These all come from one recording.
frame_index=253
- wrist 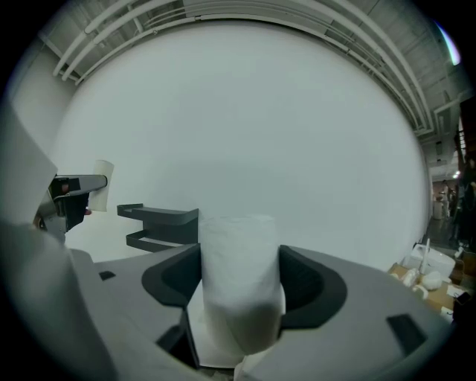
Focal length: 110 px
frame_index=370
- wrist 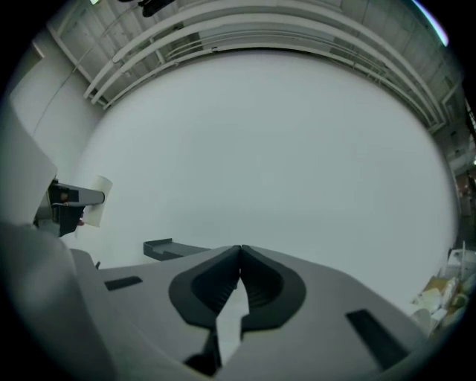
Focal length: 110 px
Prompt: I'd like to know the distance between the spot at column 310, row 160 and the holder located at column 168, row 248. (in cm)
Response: 39.9

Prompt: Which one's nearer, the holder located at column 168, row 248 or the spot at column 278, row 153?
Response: holder located at column 168, row 248

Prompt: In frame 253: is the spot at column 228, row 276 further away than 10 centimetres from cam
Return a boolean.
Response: False

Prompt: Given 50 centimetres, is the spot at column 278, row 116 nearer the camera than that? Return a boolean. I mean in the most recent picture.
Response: True

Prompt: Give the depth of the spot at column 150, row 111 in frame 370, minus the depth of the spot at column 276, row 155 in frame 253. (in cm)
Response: 16.5

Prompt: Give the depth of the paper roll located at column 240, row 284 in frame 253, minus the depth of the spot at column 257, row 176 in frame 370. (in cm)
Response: -20.5

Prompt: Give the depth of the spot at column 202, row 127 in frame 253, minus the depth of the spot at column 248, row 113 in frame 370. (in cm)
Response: -5.8

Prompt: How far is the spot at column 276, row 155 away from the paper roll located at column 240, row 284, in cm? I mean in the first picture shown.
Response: 29.3

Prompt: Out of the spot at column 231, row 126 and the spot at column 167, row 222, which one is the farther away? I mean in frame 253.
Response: spot at column 231, row 126

